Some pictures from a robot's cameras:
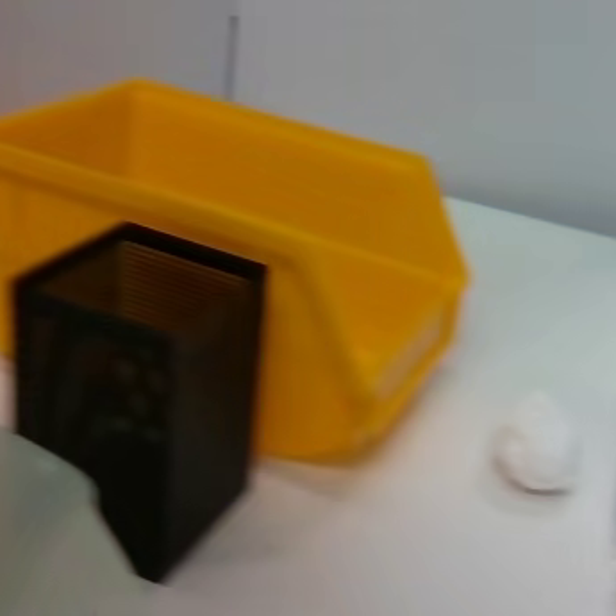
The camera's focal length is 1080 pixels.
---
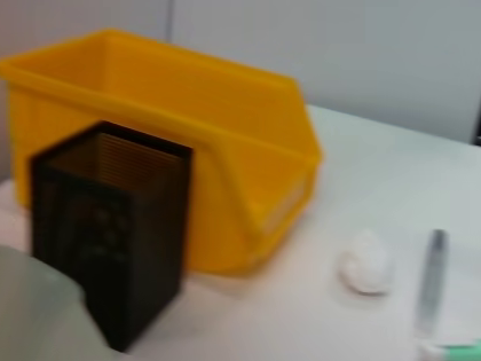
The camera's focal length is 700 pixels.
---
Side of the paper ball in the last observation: right.
